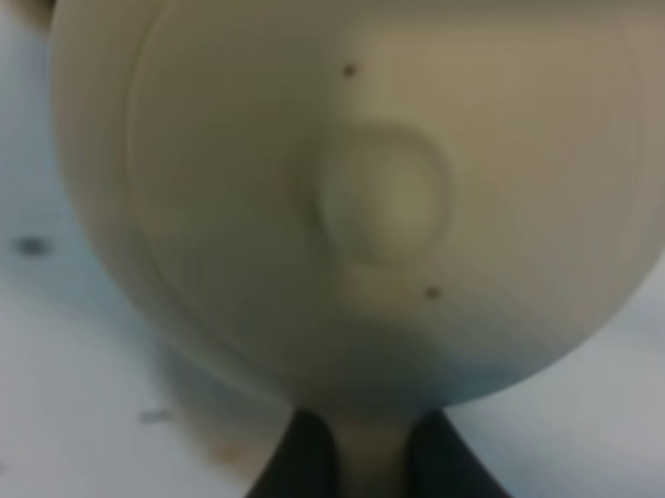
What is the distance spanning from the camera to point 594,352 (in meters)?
0.26

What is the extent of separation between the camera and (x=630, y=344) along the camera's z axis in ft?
0.83

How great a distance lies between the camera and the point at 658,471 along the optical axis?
10.73 inches

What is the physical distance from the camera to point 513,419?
0.27 meters

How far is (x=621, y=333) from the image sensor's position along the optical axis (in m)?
0.25
